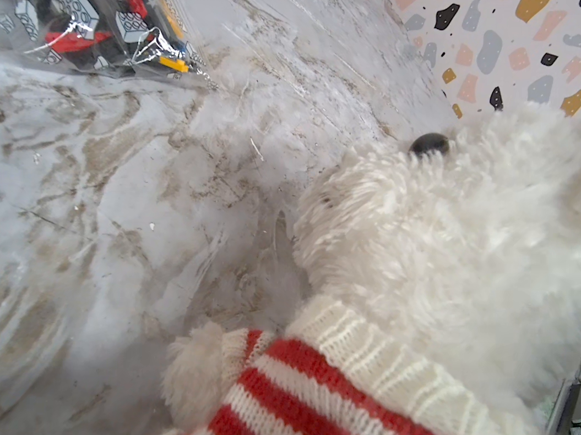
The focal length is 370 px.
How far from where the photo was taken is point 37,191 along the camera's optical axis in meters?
0.16

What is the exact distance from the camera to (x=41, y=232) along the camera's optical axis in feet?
0.50

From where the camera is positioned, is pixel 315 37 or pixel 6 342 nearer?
pixel 6 342

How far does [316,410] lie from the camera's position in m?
0.09

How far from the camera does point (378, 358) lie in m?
0.10

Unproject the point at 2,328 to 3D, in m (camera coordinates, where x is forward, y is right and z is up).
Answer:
(0.127, -0.109, -0.039)

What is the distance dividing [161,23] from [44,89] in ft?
0.26

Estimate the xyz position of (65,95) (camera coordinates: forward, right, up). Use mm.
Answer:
(194, -119, 59)

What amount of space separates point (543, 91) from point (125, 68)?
2.186ft

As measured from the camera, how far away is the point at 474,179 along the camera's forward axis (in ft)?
0.46

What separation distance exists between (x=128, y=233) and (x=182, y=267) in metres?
0.03

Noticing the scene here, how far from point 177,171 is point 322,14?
1.119 feet

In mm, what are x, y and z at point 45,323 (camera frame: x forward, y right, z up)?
(137, -98, -40)

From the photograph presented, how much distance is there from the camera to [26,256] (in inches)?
5.67

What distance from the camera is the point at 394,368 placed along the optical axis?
97 mm

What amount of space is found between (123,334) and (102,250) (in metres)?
0.04

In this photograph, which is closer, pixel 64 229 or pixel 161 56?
pixel 64 229

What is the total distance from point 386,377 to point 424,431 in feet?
0.05

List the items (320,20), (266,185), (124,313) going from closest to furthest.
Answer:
(124,313)
(266,185)
(320,20)

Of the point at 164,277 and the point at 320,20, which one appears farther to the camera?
the point at 320,20

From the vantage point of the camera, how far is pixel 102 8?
0.19m

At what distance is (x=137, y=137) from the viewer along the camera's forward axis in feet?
0.69

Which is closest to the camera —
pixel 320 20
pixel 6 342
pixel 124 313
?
pixel 6 342
